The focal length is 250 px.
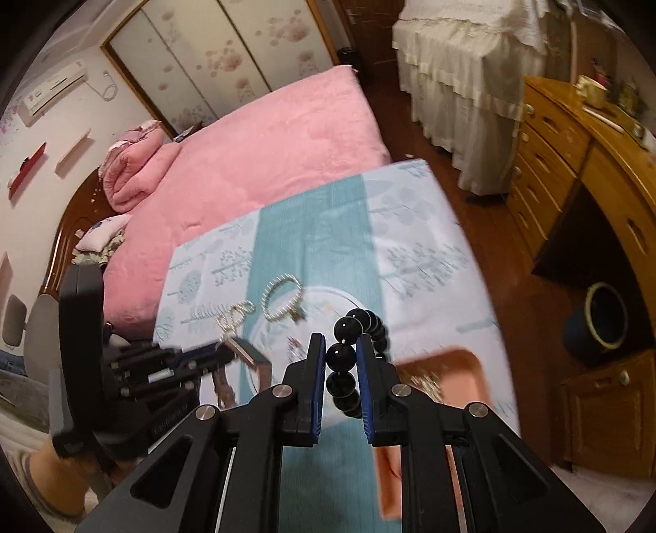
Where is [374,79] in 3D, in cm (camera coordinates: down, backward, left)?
(-248.8, -233.1, -44.8)

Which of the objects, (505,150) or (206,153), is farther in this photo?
(206,153)

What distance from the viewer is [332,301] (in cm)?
36.3

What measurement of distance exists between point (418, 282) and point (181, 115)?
324.5cm

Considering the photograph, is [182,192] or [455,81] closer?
[455,81]

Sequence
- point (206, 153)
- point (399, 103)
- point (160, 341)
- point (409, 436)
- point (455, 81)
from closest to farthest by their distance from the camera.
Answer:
1. point (409, 436)
2. point (160, 341)
3. point (455, 81)
4. point (206, 153)
5. point (399, 103)

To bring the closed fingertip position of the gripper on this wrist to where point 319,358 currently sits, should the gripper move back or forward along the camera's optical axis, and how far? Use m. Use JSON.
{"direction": "back", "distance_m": 0.028}

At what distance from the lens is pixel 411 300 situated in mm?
326

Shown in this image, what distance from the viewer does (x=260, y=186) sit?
80.4cm

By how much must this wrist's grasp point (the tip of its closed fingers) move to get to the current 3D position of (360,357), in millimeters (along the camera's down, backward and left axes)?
(-4, 24, -8)

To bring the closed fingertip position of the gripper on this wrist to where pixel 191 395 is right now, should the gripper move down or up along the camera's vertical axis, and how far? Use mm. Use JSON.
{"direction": "down", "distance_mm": 37}

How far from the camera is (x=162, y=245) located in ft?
2.90

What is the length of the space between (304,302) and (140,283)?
3.003 ft

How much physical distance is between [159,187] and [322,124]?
127.2 cm

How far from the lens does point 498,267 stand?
947 mm

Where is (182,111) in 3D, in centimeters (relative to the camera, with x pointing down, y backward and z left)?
(-197.6, -199.2, 180.1)

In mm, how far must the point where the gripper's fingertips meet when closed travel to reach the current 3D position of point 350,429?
203

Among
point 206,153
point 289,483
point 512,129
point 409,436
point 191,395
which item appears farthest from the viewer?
point 206,153

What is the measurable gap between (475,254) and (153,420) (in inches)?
46.26

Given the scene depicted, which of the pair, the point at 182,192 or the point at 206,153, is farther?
the point at 206,153

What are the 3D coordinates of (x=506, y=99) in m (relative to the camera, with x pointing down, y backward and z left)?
(-0.707, -0.611, -0.649)

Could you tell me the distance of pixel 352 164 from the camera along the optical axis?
0.69m

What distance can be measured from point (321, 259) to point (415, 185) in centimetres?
21.7

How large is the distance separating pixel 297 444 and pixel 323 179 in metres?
0.73

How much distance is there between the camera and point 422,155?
4.603ft

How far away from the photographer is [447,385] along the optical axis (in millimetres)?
259

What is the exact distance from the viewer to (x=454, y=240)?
1.132 feet
